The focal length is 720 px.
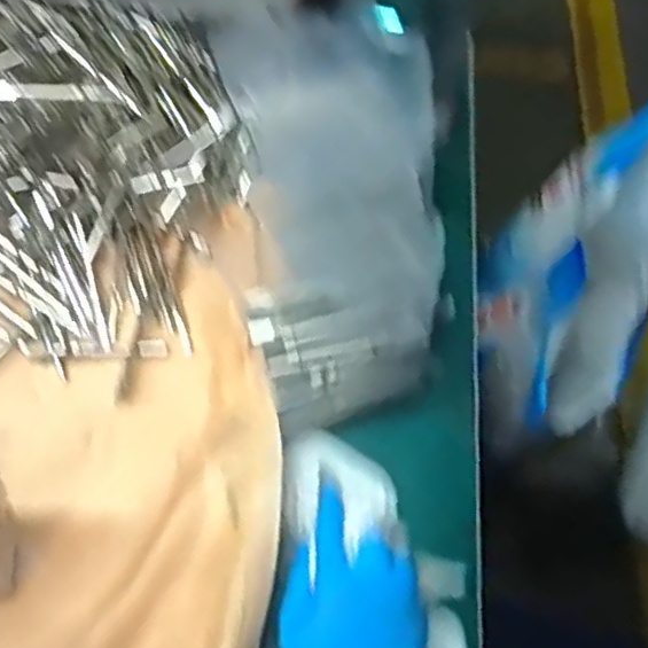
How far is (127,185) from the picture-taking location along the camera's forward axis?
23.73 inches

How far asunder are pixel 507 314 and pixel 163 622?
0.78 m

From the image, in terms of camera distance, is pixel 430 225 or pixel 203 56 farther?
pixel 203 56

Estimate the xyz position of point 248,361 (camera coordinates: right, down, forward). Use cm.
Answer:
(-6.2, 2.7, 57.5)

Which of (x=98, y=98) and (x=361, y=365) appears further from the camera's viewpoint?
(x=98, y=98)

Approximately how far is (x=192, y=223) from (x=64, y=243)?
110 mm

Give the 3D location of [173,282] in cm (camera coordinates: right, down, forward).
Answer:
(-12.6, -3.6, 59.2)

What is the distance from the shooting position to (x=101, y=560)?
0.53 metres

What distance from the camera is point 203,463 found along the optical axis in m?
0.55

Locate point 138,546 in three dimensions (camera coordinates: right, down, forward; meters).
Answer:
(-0.135, 0.156, 0.533)

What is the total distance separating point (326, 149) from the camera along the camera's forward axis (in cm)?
56.8

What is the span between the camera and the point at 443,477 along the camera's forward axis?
22.81 inches

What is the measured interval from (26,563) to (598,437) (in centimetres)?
103.7

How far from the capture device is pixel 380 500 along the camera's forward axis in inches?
21.75

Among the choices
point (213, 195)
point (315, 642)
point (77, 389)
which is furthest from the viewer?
point (213, 195)

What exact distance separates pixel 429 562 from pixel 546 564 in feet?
2.53

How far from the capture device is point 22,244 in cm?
58.7

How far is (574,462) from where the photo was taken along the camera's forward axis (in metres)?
1.31

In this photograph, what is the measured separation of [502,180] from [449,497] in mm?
1433

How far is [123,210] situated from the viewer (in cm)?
59.3

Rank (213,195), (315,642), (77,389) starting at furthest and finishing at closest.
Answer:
1. (213,195)
2. (77,389)
3. (315,642)

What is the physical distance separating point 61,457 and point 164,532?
98 millimetres

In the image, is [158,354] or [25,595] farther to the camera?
[158,354]
